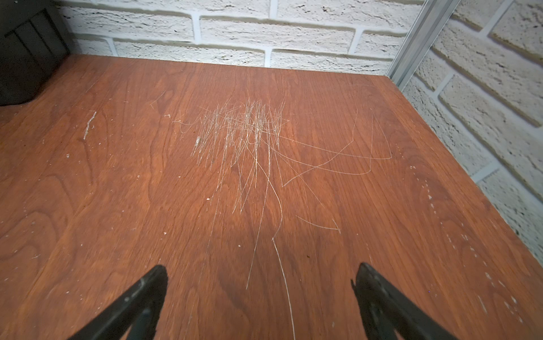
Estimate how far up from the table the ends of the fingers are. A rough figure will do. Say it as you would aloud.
six centimetres

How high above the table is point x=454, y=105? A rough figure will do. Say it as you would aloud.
three centimetres

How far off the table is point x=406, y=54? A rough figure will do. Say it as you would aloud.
four centimetres

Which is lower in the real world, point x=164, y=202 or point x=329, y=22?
point x=164, y=202

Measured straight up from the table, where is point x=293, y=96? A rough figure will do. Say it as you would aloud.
zero centimetres

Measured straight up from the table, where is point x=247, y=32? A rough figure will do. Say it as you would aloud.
four centimetres

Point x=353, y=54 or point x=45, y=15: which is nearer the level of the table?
point x=353, y=54

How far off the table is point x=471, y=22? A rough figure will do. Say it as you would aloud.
ten centimetres

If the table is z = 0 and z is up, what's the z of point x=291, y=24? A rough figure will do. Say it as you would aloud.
six centimetres

